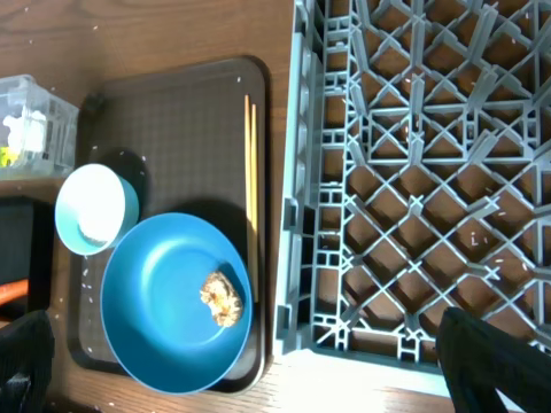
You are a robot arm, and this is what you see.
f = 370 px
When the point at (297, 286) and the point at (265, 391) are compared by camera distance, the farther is the point at (265, 391).
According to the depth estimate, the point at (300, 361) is 0.387 m from the camera.
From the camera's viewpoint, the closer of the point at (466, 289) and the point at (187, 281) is the point at (466, 289).
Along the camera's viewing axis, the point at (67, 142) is 0.526 m out.
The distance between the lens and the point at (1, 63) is 0.639 m.
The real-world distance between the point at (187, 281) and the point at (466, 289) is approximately 0.307 m.
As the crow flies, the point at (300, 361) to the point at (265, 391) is 0.070 m.
